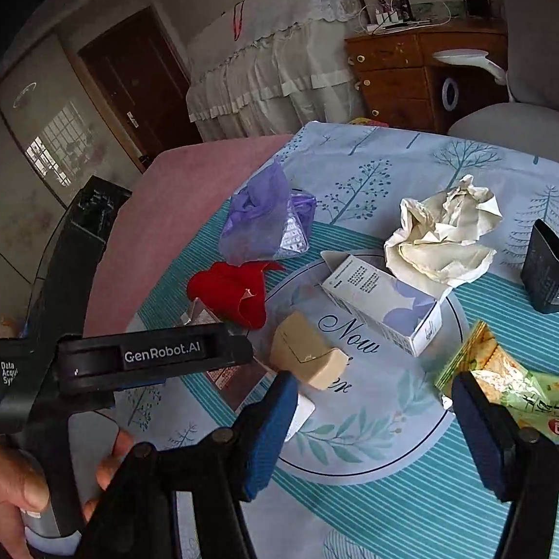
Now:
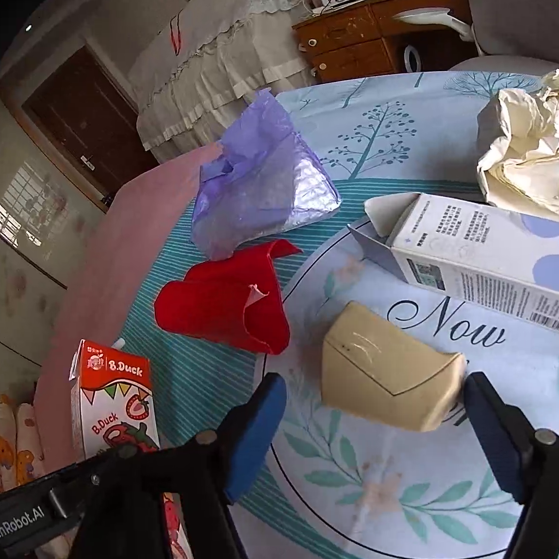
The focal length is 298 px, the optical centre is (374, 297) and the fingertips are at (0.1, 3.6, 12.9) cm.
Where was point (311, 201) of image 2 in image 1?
[290, 245]
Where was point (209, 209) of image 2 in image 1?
[232, 231]
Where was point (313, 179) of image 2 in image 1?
[294, 232]
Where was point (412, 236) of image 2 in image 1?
[333, 281]
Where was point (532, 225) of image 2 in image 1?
[400, 288]
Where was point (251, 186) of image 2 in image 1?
[258, 226]
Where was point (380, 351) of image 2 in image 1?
[300, 339]
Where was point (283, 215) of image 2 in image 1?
[273, 250]
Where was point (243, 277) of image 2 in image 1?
[244, 281]
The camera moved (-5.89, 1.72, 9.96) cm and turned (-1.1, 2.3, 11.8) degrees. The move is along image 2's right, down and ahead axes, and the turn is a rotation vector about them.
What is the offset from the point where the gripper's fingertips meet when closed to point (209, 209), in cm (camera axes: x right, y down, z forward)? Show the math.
Match in image 1: (232, 231)
Lens distortion: too large to triangulate
Depth by eye ≈ 16.5 cm
Right of the camera ≈ -10.6 cm
Down from the camera ≈ -5.6 cm
Offset = (right, down, depth) − fingertips = (-10.6, -5.6, 16.5) − (0.1, 3.6, 12.9) = (-10.7, -9.2, 3.6) cm
Between the fingers? no
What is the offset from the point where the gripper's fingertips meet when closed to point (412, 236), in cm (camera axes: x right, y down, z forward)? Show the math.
Match in image 1: (333, 281)
Lens distortion: small
Without the rotation = (333, 281) rotated by (1.1, -2.3, -11.8) degrees = (318, 285)
Shift in x = 318 − 412 = -94 px
Pixels from centre = 318 − 374 = -56 px
Depth = (focal length × move right − pixels from centre × move ahead) / shift = (298 × (-5.89) − (-56) × 9.96) / (-94) = (-1755.22 − (-557.76)) / (-94) = -1197.46 / (-94) = 12.7 cm
Right of the camera = (x − centre x) × depth / focal length = (412 − 374) × 12.7 / 298 = 1.6 cm
Down from the camera = (y − centre y) × depth / focal length = (236 − 297) × 12.7 / 298 = -2.6 cm
Offset = (right, down, depth) − fingertips = (1.6, -2.6, 12.7) − (0.1, 3.6, 12.9) = (1.5, -6.2, -0.2) cm
Between the fingers? no
